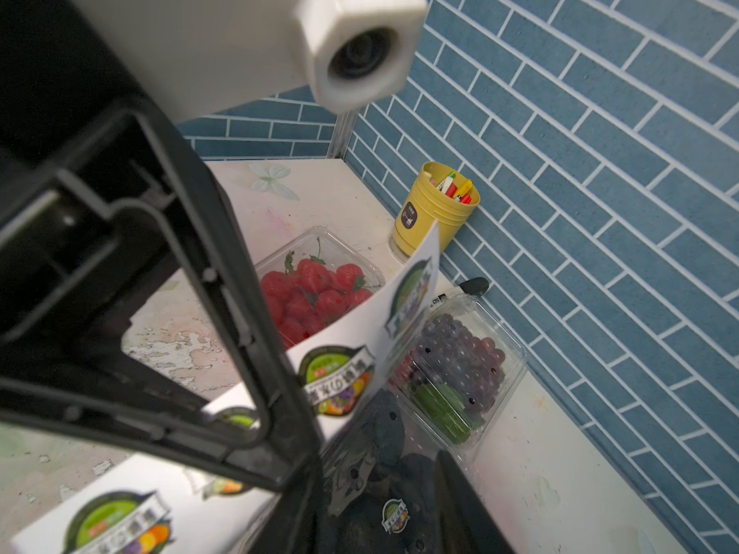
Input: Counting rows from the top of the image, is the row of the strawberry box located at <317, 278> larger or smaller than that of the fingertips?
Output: smaller
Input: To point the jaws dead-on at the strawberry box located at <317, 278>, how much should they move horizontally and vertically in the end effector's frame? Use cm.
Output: 7.3 cm to the left, 9.0 cm down
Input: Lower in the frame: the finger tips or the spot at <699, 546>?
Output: the spot at <699, 546>
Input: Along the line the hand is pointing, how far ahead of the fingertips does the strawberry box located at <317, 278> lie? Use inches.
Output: roughly 12.5 in
